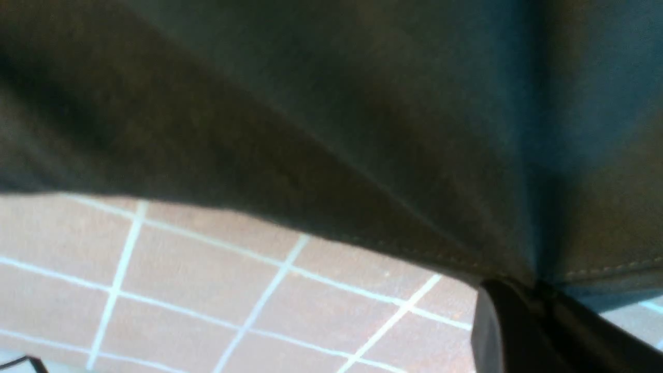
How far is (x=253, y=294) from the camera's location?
0.514 ft

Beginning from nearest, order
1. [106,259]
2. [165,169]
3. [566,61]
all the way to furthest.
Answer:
[566,61] < [165,169] < [106,259]

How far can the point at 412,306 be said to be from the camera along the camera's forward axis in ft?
0.524

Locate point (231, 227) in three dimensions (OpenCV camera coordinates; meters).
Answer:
(-0.031, 0.009, 0.135)

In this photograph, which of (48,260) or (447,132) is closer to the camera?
(447,132)

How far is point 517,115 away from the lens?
0.105 m

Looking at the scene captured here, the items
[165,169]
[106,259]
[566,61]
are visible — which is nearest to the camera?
[566,61]

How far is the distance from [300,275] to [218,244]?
0.091ft

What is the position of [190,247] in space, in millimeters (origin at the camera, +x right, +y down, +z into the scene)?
(-45, 16, 142)

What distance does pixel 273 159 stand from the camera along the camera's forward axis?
0.118 metres

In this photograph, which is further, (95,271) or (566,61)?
(95,271)

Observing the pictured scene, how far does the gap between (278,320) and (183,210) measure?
0.190 feet

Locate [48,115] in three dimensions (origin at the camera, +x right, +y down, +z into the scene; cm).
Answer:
(-6.9, -1.9, 11.2)

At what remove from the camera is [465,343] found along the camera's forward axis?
0.174 meters

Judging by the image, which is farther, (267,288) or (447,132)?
(267,288)

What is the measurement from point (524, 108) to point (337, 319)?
9.7 centimetres

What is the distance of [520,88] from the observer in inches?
4.00

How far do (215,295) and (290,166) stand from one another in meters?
0.063

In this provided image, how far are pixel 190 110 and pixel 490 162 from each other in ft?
0.236

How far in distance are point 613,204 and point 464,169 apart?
0.036 m

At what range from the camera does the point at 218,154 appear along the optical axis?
118 millimetres

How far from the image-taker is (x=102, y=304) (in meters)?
0.162

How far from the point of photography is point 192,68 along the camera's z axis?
107 mm
